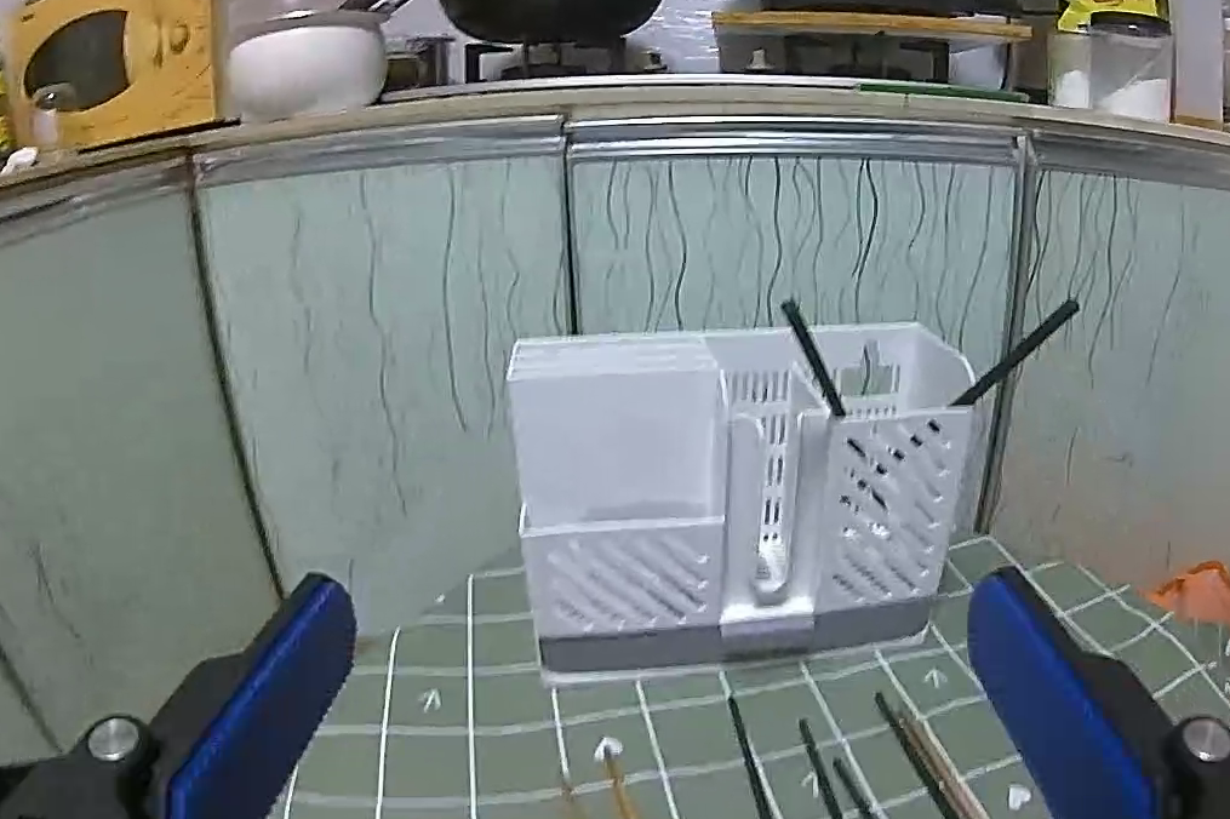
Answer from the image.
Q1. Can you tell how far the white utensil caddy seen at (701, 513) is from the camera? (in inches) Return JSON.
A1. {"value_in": 14.9}

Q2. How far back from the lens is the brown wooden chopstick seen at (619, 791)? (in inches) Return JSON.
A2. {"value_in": 12.8}

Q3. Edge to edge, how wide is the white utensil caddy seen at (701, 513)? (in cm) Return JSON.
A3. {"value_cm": 24.3}

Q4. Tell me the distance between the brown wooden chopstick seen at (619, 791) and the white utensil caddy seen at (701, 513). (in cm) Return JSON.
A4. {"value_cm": 15.0}

